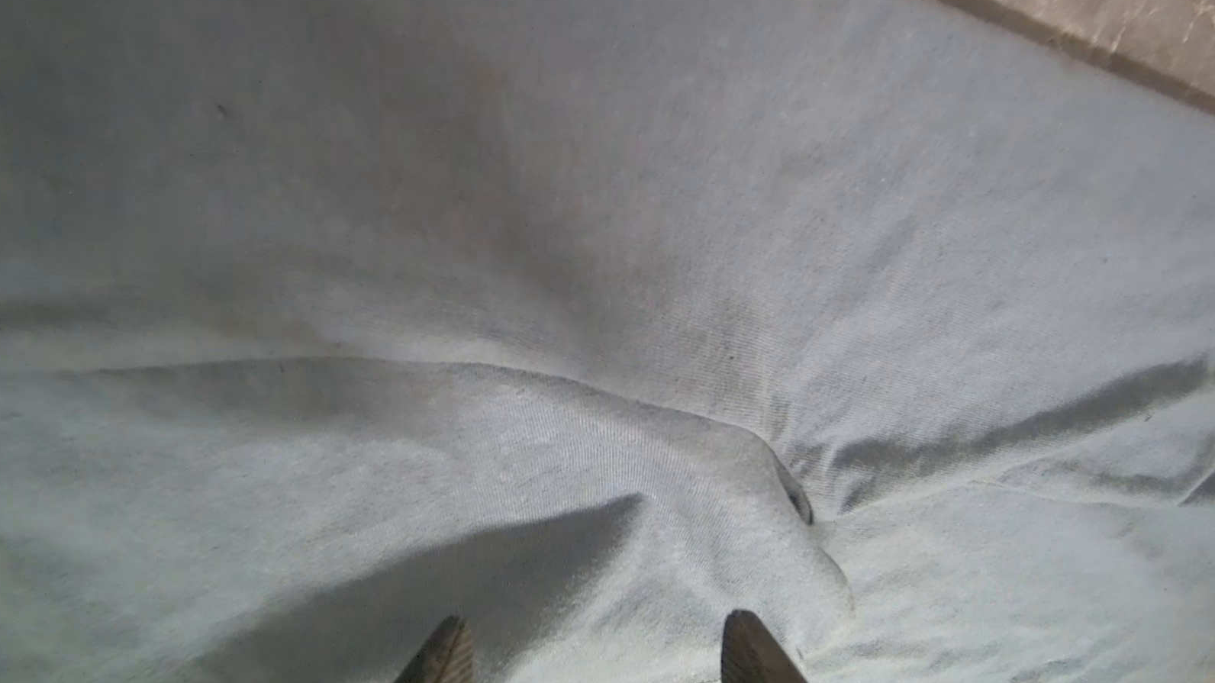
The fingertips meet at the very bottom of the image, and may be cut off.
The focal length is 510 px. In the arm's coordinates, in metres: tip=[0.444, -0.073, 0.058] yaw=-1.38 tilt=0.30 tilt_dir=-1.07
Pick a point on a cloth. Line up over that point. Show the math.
Cloth: at (591, 285)
Where the gripper would land: (544, 503)
Offset right in the image: about 0.012 m
Offset up in the image: about 0.054 m
Image right, in the arm's axes = (cos(yaw), sin(yaw)) = (cos(-1.38), sin(-1.38)) = (0.190, -0.982)
Image up, in the arm's axes = (-sin(yaw), cos(yaw)) = (0.982, 0.190)
Move = offset right * image right + offset up * image up = 0.012 * (0.190, -0.982) + 0.054 * (0.982, 0.190) = (0.055, -0.002) m
Goal = tip + move = (0.444, -0.073) + (0.055, -0.002) = (0.499, -0.075) m
Length of the move = sqrt(0.055^2 + (-0.002)^2) = 0.055 m
Lined up before moving (within 0.02 m)? 0.055 >= 0.02, so no
